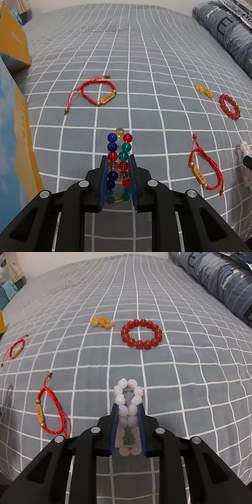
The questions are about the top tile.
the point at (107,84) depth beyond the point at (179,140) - 0.05 metres.
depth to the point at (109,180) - 0.11 metres.
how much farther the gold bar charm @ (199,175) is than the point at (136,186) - 0.08 metres.
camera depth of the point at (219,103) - 0.24 metres.
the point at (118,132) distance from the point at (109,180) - 0.05 metres.
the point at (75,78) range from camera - 0.24 metres.
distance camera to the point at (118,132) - 0.13 metres.
